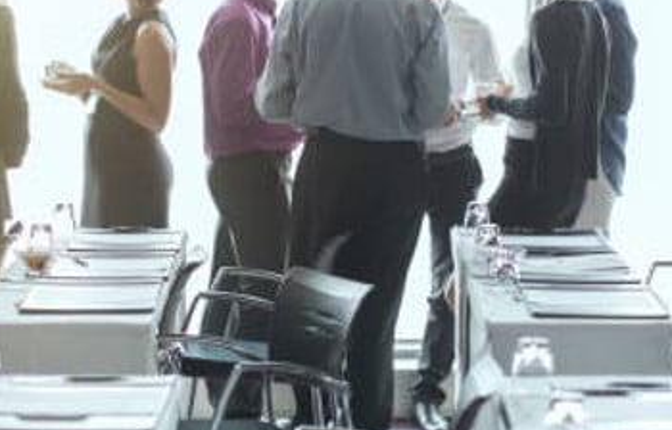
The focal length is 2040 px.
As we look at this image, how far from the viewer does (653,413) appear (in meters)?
3.82

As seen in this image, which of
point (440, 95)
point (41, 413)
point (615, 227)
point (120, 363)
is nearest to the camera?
point (41, 413)

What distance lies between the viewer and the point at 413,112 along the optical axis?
5.86 m

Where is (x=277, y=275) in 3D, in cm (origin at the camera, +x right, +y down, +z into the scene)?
(-17, 18, 597)

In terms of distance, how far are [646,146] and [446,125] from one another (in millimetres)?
1266

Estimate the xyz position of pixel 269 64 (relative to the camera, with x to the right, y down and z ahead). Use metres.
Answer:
(-0.19, -0.44, 5.92)

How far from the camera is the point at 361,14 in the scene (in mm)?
5752

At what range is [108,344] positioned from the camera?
15.6ft

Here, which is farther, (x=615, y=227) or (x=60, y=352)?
(x=615, y=227)

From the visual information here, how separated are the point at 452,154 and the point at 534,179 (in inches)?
27.3

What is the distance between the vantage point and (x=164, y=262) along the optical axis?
575 cm

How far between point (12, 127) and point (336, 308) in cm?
153

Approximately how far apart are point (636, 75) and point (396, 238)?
1.24m

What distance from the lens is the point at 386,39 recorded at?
5.77 meters

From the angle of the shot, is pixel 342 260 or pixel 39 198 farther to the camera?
pixel 39 198

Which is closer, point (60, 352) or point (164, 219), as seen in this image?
point (60, 352)

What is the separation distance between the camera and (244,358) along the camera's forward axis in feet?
18.8

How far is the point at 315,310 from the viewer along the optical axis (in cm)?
513

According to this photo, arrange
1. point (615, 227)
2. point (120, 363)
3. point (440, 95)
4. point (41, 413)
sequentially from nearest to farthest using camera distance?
point (41, 413), point (120, 363), point (440, 95), point (615, 227)

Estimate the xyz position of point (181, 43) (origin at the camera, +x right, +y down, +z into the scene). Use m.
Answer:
(-0.54, -0.60, 7.09)

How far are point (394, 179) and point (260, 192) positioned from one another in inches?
28.5

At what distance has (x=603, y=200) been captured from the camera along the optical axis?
667 centimetres

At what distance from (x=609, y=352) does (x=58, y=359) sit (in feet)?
4.16
